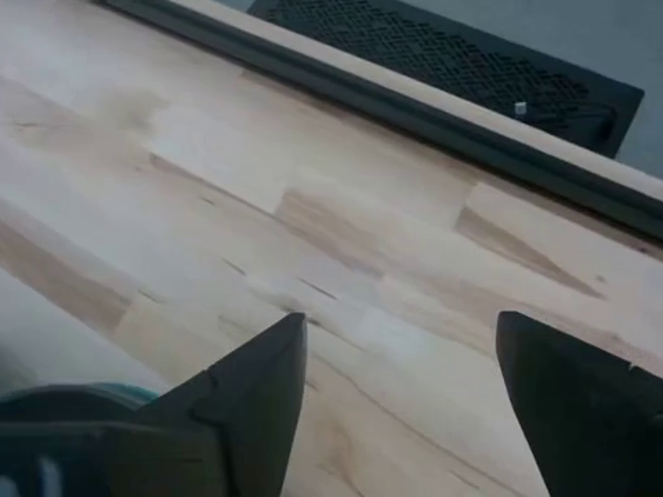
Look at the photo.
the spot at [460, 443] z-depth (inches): 10.3
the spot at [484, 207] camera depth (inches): 11.8
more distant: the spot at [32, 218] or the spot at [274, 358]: spot at [32, 218]
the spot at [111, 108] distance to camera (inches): 14.8
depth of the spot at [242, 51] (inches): 14.0
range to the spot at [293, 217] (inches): 12.6
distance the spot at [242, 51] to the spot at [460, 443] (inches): 12.7
